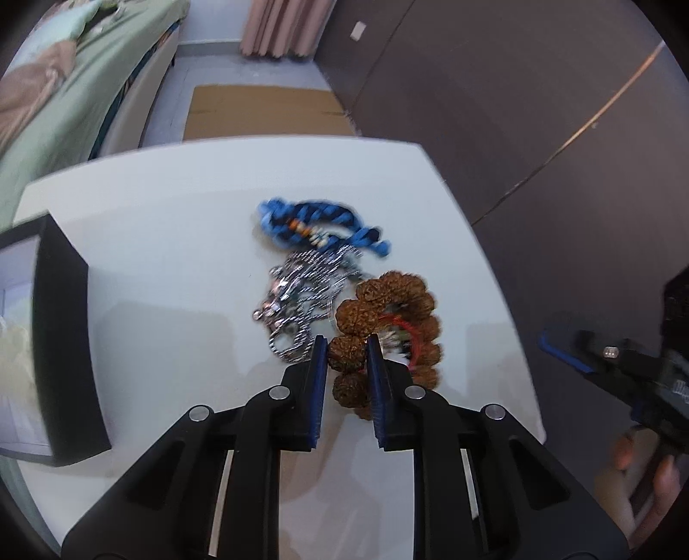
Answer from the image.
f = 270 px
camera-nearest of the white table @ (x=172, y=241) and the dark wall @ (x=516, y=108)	The white table.
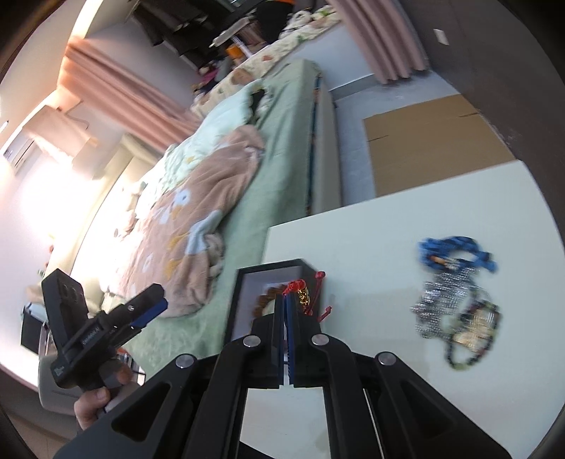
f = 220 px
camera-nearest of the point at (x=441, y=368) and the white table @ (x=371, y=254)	The point at (x=441, y=368).
